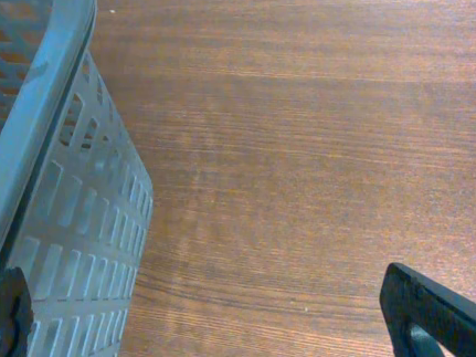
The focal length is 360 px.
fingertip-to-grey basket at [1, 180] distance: 0.077 m
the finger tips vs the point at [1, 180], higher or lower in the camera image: lower
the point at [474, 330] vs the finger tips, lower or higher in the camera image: lower
